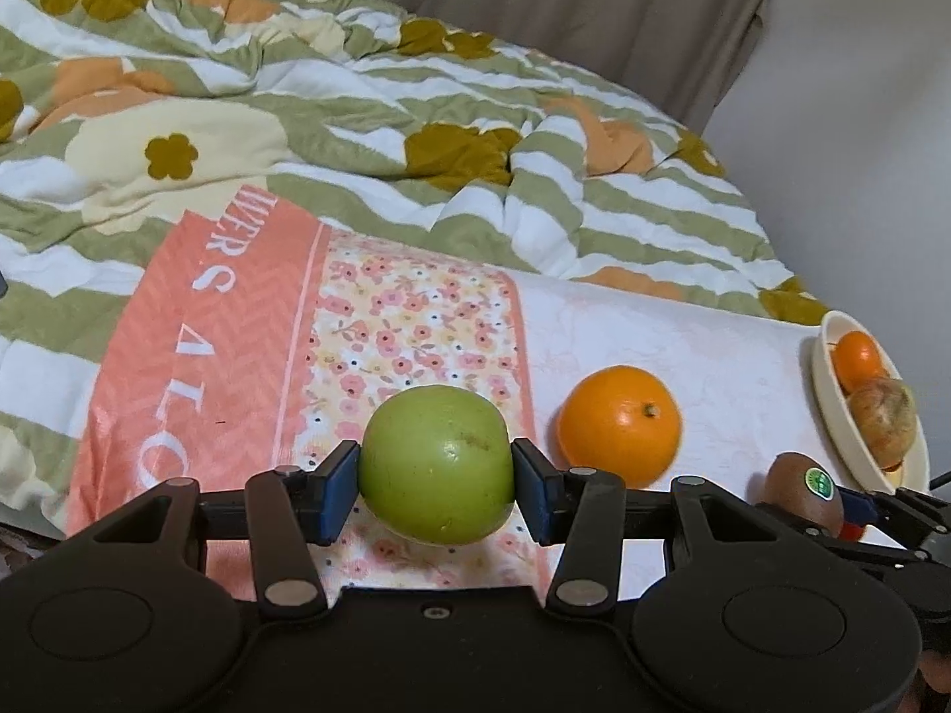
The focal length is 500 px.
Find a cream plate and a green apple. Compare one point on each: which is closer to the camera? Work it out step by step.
Cream plate: at (842, 428), depth ≈ 27.4 cm
Green apple: at (435, 473), depth ≈ 12.9 cm
Comparison: 12.9 < 27.4
Answer: green apple
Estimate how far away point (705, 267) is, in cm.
64.3
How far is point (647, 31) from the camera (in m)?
1.127
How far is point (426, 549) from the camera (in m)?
0.184
